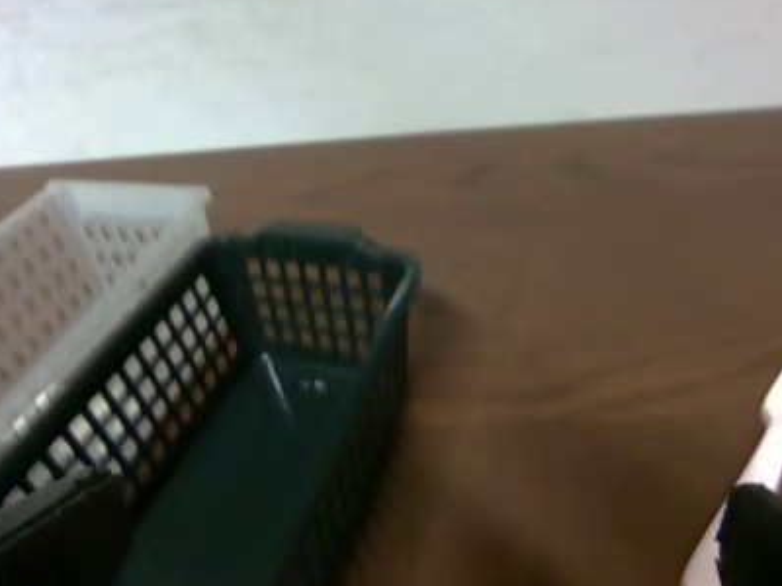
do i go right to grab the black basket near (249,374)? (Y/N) N.
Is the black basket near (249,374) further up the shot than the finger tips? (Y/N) Y.
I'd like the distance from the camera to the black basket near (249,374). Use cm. 37.8
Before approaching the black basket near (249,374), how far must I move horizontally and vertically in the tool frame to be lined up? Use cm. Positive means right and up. [-10.3, -12.9]
